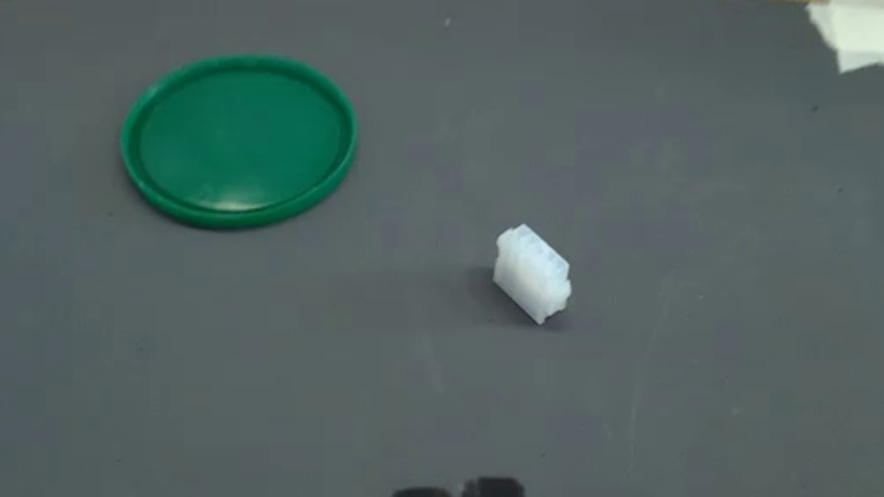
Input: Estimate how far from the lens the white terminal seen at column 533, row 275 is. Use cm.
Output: 35.1 centimeters.
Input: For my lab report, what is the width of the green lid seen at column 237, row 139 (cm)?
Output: 8.8 centimeters.
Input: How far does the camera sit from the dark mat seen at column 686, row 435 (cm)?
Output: 33.1 centimeters.
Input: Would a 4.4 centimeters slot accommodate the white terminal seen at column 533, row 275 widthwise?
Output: Yes.
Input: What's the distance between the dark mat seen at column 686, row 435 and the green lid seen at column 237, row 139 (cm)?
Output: 19.7 centimeters.
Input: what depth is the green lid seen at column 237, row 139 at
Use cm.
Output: 40.3 centimeters.
